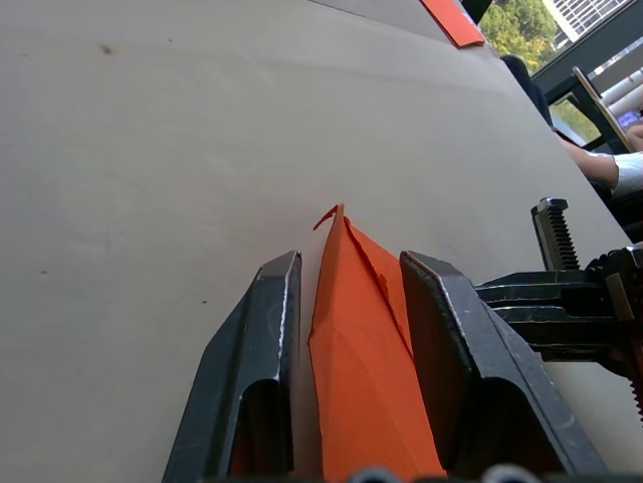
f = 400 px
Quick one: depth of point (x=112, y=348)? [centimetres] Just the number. 9.3
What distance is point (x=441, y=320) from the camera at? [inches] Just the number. 2.8
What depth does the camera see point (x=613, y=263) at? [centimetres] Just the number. 15.6
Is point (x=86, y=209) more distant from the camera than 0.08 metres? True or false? True
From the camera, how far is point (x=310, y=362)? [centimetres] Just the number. 11.9
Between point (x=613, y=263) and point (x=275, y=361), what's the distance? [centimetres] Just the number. 15.5
